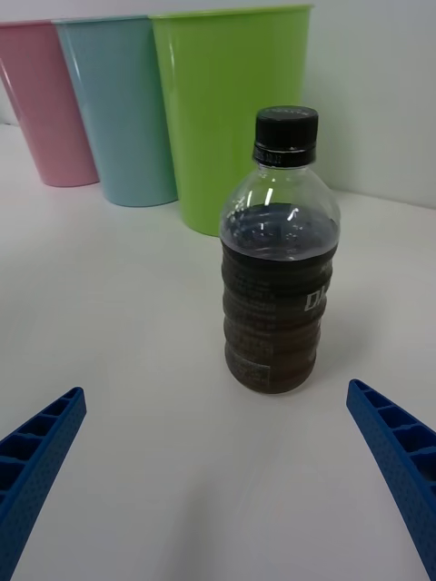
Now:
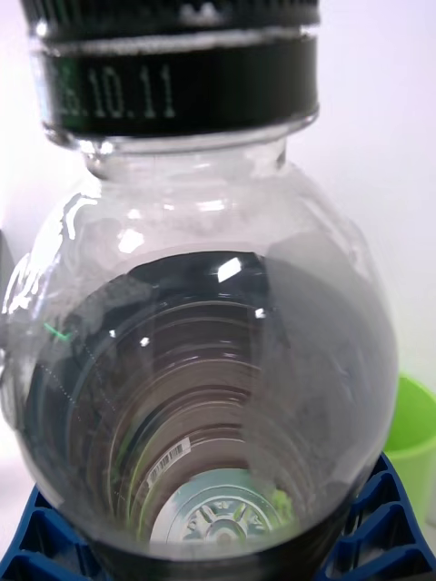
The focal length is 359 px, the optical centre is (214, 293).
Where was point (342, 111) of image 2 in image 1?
out of view
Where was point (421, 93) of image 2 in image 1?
out of view
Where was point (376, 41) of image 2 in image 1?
out of view
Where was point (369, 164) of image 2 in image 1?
out of view
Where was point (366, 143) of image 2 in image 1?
out of view
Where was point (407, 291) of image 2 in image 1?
out of view
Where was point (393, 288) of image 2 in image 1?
out of view
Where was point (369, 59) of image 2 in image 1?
out of view
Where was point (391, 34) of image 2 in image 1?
out of view
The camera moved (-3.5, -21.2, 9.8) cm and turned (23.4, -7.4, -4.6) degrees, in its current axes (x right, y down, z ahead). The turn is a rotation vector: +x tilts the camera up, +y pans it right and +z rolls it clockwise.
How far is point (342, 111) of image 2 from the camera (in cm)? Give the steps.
In image 1: out of view, so can't triangulate
Estimated depth ≈ 41.7 cm
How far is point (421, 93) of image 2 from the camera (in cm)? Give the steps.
In image 1: out of view, so can't triangulate
Estimated depth ≈ 37.8 cm
